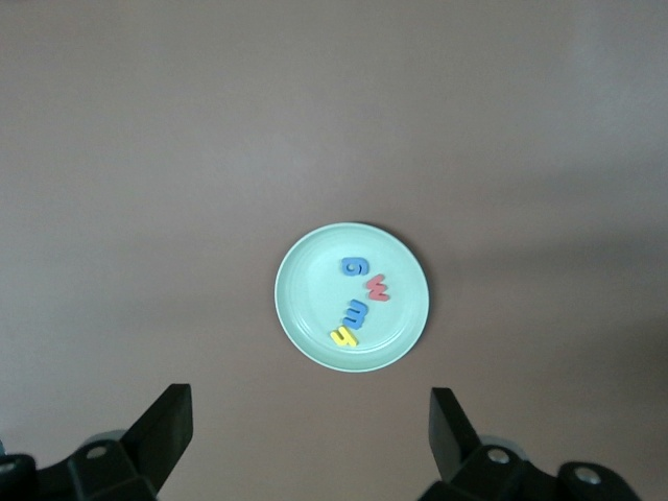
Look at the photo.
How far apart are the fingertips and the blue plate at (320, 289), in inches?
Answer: roughly 15.0 inches
